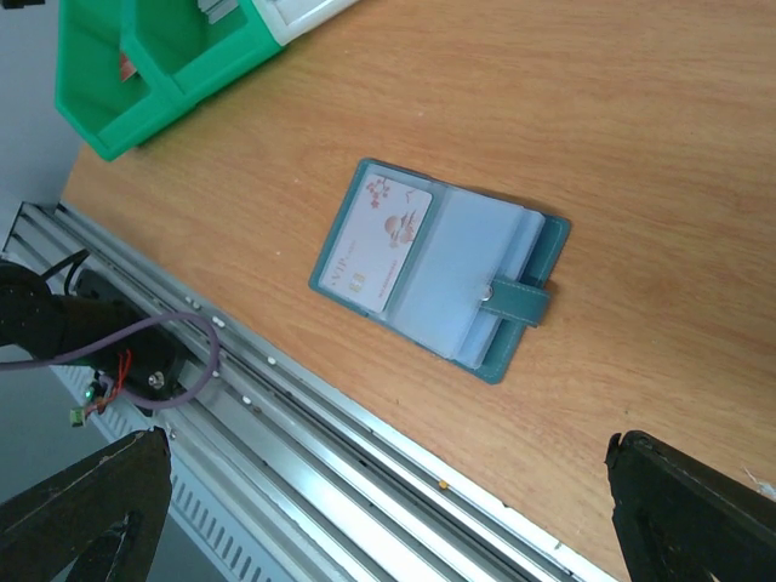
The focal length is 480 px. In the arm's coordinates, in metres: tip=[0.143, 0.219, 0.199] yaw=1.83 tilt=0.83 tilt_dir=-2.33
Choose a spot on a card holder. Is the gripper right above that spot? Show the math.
Card holder: at (427, 287)
Going straight down, the gripper lands at: (564, 420)
Offset right in the picture ≈ -0.069 m
Offset up in the picture ≈ 0.077 m
Picture right, in the arm's axes = (cos(yaw), sin(yaw)) = (cos(1.83), sin(1.83)) = (-0.256, 0.967)
Picture up, in the arm's axes = (-sin(yaw), cos(yaw)) = (-0.967, -0.256)
Move = offset right * picture right + offset up * picture up = -0.069 * (-0.256, 0.967) + 0.077 * (-0.967, -0.256) = (-0.057, -0.086) m
New position = tip + move = (0.143, 0.219) + (-0.057, -0.086) = (0.086, 0.133) m
Distance to move = sqrt((-0.057)^2 + (-0.086)^2) = 0.103 m
Lined up (within 0.02 m)? 0.103 >= 0.02, so no
